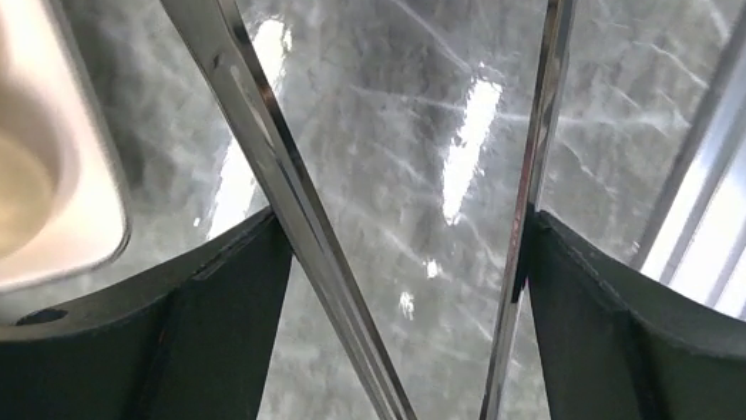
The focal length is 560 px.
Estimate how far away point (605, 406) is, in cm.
8.2
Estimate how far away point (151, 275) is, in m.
0.096
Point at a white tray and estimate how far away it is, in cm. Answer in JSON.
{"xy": [39, 100], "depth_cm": 20.7}
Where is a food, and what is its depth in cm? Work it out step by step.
Pixel: (13, 178)
Edges: (15, 140), (15, 249)
Span in the image = 249 - 140 = 109 px
Physical span ≈ 3.9 cm
Distance = focal length × physical span / span in the image = 560 × 3.9 / 109 = 20.0 cm
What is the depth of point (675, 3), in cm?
22.9
